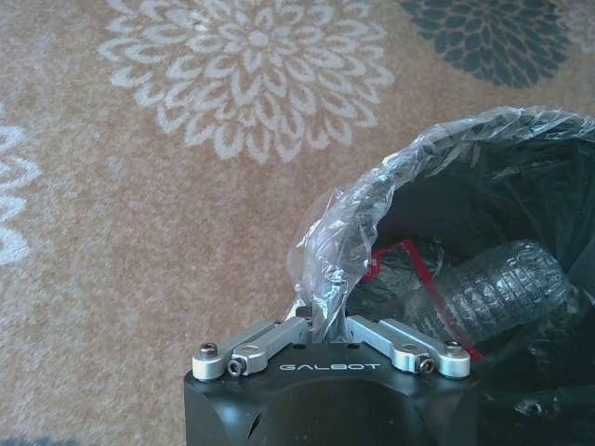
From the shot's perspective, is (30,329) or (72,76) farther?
(72,76)

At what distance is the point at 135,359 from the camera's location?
15.78 inches

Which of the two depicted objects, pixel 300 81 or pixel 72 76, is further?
pixel 300 81

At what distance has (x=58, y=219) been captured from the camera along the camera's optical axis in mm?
429

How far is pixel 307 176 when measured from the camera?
1.702 ft

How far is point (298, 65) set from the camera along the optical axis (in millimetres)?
577

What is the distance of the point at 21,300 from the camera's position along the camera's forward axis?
1.295ft

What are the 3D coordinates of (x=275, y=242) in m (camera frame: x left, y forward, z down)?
(0.031, 0.478, 0.019)

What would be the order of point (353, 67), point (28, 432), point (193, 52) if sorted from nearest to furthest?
1. point (28, 432)
2. point (193, 52)
3. point (353, 67)

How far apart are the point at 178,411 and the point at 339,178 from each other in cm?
35.5

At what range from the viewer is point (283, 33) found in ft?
1.938

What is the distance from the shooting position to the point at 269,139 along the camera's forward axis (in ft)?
1.719

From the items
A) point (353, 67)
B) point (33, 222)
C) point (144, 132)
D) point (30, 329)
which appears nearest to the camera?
point (30, 329)

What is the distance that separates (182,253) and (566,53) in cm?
82.8

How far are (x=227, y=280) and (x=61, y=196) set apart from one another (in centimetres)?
22.3

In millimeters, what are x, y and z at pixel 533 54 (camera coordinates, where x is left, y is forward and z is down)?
(-456, 709, -340)

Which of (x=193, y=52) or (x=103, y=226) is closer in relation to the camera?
(x=103, y=226)

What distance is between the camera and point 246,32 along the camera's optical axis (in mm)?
576

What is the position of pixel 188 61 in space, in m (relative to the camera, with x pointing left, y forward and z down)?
(0.163, 0.536, -0.245)

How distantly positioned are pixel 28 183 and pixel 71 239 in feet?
0.290

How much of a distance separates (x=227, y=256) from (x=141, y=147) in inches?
7.30

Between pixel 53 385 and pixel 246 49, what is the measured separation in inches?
20.06

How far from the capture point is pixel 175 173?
18.82 inches
